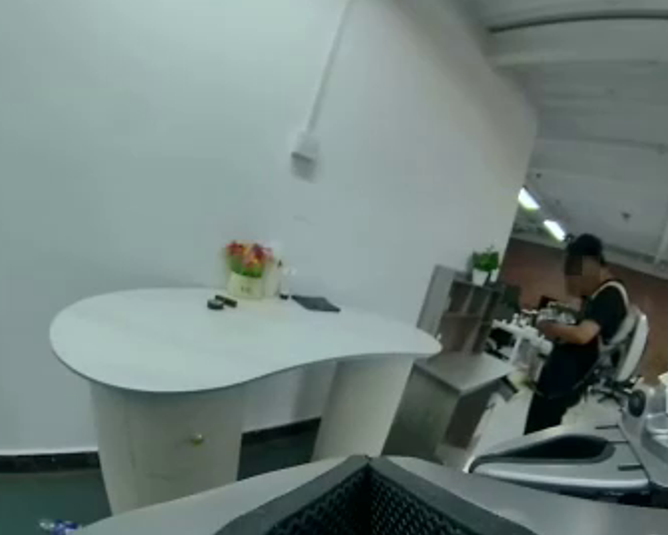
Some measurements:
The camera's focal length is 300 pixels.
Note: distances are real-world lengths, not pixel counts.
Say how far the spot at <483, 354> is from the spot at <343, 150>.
I'd say 1.89 m.
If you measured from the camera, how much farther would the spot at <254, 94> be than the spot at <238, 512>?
0.92 m, approximately.
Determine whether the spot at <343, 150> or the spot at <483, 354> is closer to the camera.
The spot at <343, 150>, it seems.
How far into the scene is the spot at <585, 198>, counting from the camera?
Its depth is about 3.06 m.
